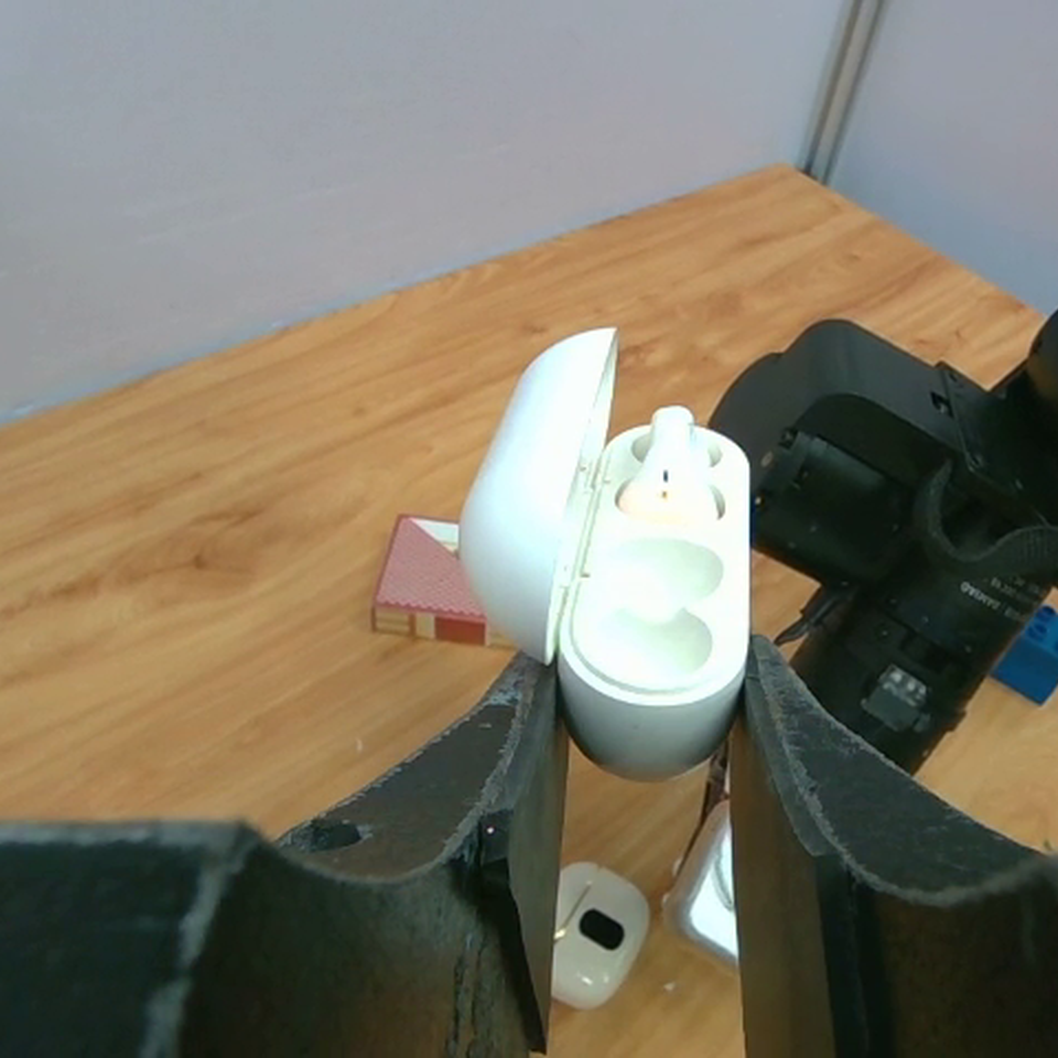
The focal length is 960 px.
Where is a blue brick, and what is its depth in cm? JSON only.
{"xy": [1045, 651], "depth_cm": 50.6}
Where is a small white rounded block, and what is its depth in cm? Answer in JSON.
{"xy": [602, 915], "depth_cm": 38.1}
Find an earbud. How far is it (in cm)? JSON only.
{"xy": [668, 494], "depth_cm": 13.2}
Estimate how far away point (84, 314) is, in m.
0.535
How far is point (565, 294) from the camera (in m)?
0.720
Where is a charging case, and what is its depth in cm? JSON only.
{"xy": [609, 594], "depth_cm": 12.2}
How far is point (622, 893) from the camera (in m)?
0.392
